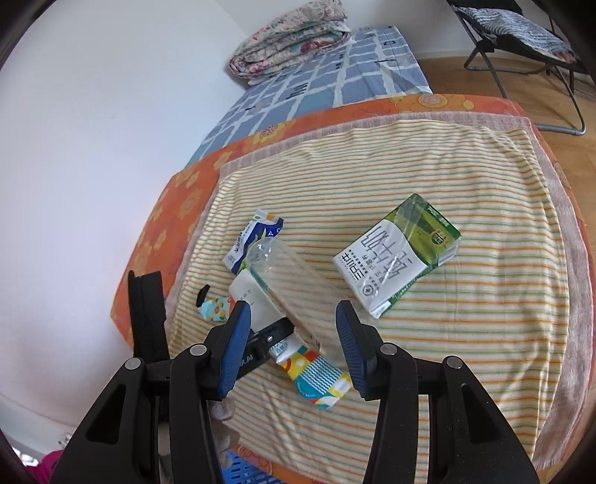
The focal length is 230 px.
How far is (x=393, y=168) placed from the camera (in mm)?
269

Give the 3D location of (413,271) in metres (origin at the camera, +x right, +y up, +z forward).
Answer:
(0.095, -0.019, 0.164)

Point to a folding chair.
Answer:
(522, 45)

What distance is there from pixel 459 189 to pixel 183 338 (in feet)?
1.436

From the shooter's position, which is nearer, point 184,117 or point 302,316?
point 302,316

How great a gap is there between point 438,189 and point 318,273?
0.574 ft

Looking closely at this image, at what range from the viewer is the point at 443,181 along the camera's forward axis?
0.224m

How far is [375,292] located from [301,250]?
12.6cm

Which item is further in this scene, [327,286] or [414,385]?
[327,286]

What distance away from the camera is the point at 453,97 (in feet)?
0.971

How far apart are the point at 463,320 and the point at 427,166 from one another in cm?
19.0

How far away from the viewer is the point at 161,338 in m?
0.132

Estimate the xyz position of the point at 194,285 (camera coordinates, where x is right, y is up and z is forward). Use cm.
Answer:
(-16.9, -6.5, 36.3)

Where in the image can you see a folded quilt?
[291,37]

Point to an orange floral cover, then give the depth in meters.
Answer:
(157,231), 0.650 meters

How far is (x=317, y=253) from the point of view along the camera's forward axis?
27.0 cm

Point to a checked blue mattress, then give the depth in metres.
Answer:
(335,75), 0.622 metres

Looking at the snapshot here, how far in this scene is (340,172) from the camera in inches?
12.37

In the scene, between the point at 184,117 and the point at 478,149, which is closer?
the point at 478,149

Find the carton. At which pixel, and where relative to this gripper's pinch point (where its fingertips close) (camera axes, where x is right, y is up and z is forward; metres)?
[399, 257], offset (0.086, 0.028, 0.047)

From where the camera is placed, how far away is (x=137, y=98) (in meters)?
0.678

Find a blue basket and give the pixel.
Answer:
[246,469]

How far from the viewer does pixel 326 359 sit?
190 mm
